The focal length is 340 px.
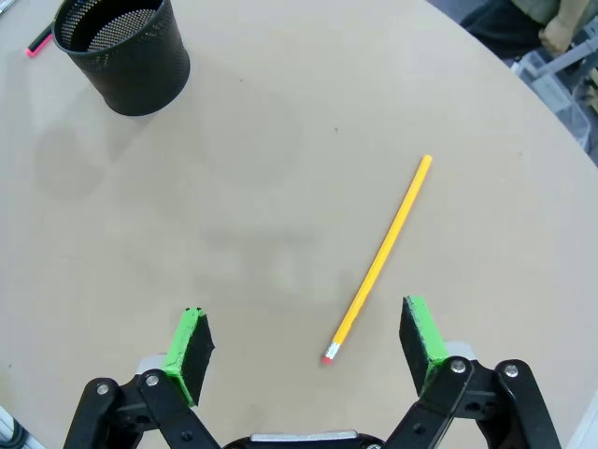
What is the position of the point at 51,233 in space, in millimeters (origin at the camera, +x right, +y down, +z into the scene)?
(-202, 1, 224)

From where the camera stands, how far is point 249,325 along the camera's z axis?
0.797ft

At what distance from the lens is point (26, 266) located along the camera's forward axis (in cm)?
21.8

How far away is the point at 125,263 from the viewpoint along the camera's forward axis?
233mm

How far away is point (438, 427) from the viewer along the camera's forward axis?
0.235 ft

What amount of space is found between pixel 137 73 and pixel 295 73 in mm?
132

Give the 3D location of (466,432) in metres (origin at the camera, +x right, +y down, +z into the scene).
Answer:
(0.164, 0.197, 0.262)

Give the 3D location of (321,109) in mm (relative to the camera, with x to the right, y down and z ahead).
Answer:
(18, -100, 264)

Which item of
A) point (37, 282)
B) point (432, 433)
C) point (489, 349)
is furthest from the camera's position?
point (489, 349)

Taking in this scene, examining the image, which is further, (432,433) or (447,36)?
(447,36)

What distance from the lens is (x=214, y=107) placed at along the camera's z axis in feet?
0.826

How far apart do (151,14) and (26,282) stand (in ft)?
0.782

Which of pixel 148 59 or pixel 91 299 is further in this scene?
pixel 91 299

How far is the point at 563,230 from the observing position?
295mm

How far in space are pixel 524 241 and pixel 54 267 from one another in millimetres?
426

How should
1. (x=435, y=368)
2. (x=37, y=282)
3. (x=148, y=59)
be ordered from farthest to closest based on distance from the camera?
(x=37, y=282) → (x=148, y=59) → (x=435, y=368)

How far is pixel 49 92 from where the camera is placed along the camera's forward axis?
0.231 metres

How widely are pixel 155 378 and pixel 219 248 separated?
154 millimetres

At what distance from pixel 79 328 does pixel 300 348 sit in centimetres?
17.8

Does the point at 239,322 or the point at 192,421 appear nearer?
the point at 192,421

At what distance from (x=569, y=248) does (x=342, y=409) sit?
30.1 cm

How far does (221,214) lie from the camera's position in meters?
0.246

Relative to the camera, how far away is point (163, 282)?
0.775ft
